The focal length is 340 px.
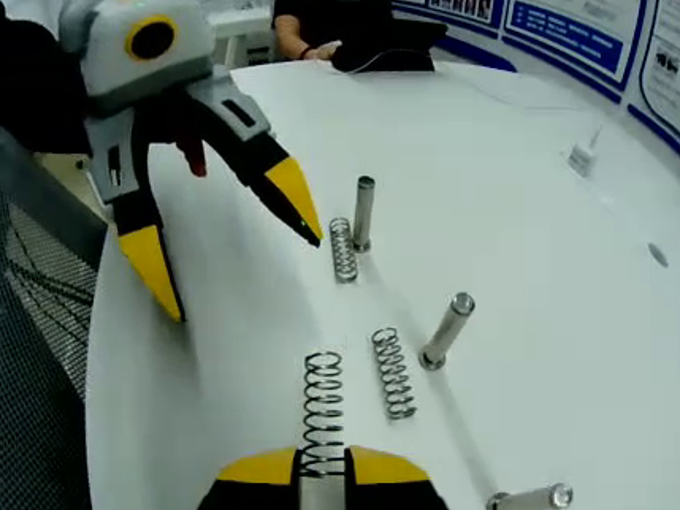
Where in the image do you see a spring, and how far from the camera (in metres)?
(322,404), 0.167 metres

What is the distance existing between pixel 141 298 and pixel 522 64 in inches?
112.84

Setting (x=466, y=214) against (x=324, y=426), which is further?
(x=466, y=214)

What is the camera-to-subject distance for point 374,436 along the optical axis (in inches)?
6.12

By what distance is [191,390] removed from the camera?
16.7cm

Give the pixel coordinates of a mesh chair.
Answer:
(3, 312)

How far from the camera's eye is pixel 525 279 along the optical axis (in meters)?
0.238

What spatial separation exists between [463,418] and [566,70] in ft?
8.403

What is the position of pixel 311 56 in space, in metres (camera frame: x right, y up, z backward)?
(-0.062, 0.486, -0.709)

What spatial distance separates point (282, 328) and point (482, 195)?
235 millimetres

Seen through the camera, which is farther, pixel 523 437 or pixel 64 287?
pixel 64 287

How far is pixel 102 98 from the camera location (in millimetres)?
132

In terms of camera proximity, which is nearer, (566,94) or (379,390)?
(379,390)

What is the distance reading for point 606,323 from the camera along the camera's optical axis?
211 mm

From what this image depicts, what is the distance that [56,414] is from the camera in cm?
14.3

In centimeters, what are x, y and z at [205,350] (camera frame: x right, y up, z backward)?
(-8.2, -5.7, -18.6)

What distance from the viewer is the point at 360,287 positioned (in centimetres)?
22.4

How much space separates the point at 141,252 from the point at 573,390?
0.883 ft

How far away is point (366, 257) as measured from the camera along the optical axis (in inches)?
9.62
